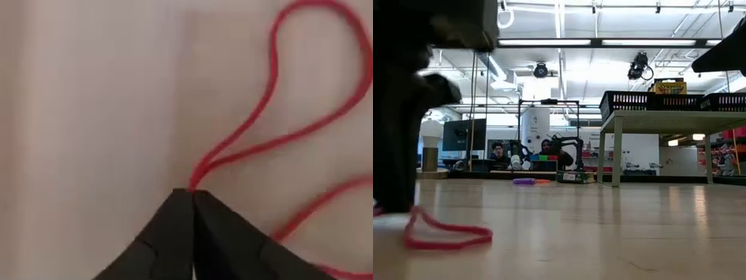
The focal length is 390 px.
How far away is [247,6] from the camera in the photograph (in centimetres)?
11.1

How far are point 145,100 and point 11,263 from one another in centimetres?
6.3

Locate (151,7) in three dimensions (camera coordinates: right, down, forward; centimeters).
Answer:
(-1.0, -3.8, 11.0)

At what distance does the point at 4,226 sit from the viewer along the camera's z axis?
4.38 inches

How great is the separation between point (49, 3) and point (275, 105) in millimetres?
71

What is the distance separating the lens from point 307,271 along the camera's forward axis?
0.209 feet

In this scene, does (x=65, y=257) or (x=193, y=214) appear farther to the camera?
(x=65, y=257)

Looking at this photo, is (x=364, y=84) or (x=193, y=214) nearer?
(x=193, y=214)

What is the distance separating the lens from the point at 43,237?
112mm

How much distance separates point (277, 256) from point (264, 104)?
2.10 inches

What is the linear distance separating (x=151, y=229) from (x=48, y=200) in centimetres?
4.6

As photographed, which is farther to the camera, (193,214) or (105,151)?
(105,151)

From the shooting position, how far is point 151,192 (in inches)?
4.41

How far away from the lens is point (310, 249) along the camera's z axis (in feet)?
0.37

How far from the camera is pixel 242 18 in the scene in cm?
11.1

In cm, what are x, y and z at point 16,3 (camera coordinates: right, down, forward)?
(-5.0, -4.0, 10.9)

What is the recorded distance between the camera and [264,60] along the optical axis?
4.39 inches

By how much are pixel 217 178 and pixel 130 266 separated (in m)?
0.05

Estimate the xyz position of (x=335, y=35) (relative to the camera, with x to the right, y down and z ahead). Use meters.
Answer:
(0.041, -0.029, 0.112)

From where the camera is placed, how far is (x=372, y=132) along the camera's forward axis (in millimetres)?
113

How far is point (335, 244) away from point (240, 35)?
65 millimetres
